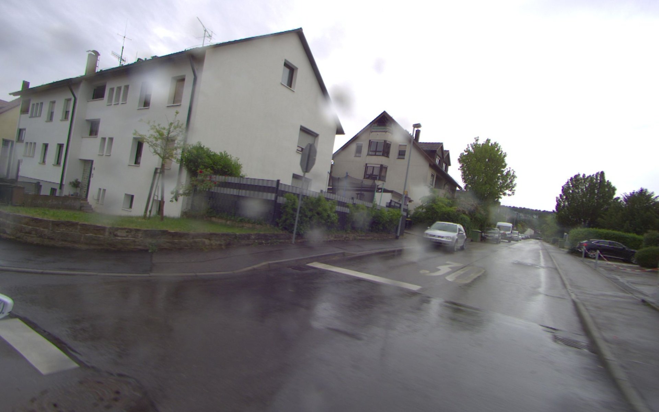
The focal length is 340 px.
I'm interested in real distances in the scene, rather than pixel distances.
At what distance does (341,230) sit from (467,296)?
7328mm

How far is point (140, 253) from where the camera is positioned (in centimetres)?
723

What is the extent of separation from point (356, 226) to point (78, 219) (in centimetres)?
1032

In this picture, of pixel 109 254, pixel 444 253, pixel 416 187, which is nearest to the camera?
pixel 109 254

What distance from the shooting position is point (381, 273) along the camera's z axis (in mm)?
8668

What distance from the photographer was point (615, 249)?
2643 cm

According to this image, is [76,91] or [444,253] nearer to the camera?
[444,253]

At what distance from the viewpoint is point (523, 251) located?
25.3 metres

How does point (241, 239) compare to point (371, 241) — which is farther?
point (371, 241)

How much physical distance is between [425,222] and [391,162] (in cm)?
898

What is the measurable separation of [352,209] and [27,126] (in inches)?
1006

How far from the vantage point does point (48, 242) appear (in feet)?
23.1

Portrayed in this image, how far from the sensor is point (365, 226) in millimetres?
16088

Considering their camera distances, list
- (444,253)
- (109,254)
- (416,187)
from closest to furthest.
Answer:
(109,254) → (444,253) → (416,187)

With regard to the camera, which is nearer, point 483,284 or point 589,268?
point 483,284

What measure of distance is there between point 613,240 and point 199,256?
34.7m

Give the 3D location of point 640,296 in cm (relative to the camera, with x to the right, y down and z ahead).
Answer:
(883, 223, 966)

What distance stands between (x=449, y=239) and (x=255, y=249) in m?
11.3

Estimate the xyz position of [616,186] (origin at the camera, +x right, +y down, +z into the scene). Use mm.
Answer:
(42117, -4090, 50022)

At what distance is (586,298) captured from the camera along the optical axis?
871cm

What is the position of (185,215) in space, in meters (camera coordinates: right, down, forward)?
(-5.41, -0.01, 12.58)

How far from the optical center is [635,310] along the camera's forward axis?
7.42 metres

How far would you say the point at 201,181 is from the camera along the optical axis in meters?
12.2
